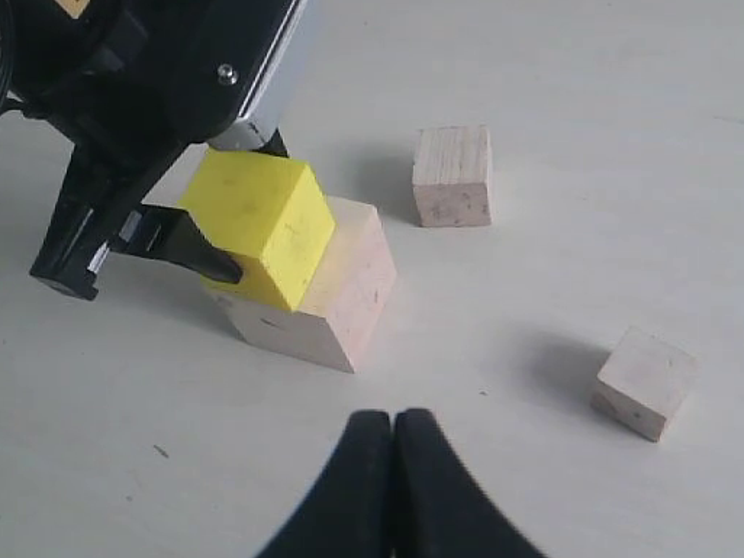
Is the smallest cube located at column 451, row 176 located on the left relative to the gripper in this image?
no

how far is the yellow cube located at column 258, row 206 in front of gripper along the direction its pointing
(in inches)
9.9 inches

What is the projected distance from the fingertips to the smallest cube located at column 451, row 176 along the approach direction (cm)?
35.6 centimetres

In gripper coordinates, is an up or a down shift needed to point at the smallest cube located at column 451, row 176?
down

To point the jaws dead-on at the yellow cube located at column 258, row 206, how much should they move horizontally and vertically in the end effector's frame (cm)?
left by 6.2 centimetres, down by 2.6 centimetres

